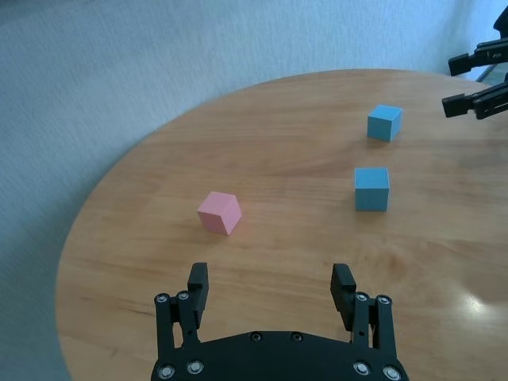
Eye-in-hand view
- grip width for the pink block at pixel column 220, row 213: 4.6 centimeters.
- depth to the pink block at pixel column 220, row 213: 30.4 centimeters.
